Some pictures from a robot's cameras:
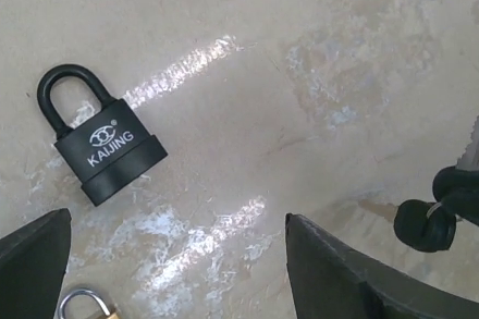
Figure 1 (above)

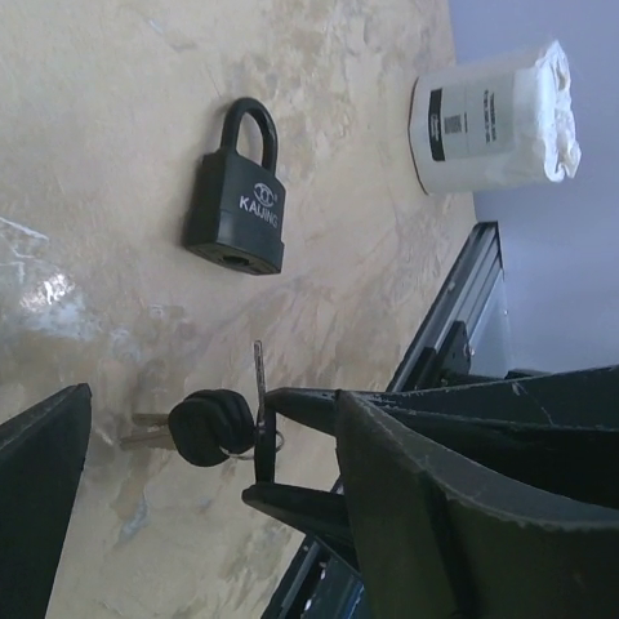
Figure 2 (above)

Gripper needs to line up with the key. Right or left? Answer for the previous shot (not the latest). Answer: Right
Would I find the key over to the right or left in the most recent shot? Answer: Left
